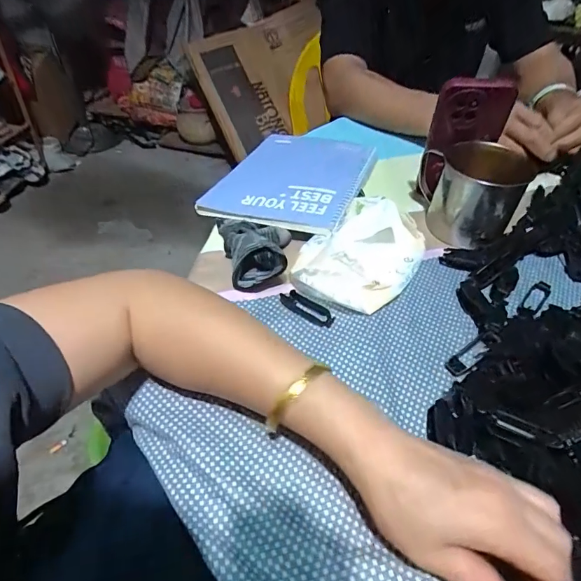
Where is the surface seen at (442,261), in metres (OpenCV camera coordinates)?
(0.168, -0.032, 0.454)

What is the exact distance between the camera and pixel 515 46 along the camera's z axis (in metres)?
0.981

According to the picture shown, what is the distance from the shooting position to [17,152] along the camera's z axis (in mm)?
2113

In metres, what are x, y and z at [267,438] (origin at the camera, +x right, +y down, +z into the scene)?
(-0.017, 0.109, 0.302)

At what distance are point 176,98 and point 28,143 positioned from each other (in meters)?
0.911

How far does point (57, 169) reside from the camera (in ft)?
7.976

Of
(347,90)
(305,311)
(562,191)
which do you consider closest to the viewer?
(305,311)

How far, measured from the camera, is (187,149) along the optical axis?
2738 mm

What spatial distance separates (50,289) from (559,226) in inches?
21.04

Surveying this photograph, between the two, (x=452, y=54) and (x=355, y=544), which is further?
(x=452, y=54)

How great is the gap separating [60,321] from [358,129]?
583mm

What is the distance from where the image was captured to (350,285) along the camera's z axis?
15.22 inches

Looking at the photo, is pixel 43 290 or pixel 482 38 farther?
pixel 482 38

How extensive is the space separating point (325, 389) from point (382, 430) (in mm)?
41

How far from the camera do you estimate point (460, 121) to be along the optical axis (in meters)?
0.456

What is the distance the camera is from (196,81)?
251.7 centimetres

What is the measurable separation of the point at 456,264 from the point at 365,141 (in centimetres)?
32.9

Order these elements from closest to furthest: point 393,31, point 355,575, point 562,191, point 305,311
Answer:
1. point 355,575
2. point 305,311
3. point 562,191
4. point 393,31

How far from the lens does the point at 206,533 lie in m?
0.256

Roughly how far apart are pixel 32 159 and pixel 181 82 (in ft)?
3.294

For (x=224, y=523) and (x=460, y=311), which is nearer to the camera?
(x=224, y=523)

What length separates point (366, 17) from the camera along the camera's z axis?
740mm

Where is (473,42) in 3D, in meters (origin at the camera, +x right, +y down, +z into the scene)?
(0.406, -0.550, 0.907)
